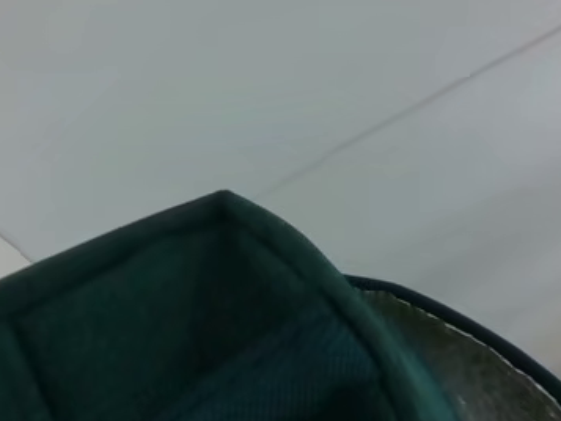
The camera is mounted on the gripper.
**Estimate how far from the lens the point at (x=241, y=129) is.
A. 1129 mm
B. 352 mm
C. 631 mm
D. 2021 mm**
C

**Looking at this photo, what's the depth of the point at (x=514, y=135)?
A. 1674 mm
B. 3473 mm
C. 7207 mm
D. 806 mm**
D

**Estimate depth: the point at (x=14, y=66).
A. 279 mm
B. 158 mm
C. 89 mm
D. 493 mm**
D

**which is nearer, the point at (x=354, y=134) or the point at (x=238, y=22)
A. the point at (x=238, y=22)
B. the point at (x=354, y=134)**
A

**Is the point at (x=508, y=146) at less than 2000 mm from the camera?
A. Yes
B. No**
A

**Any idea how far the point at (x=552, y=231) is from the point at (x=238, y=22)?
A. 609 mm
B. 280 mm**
A

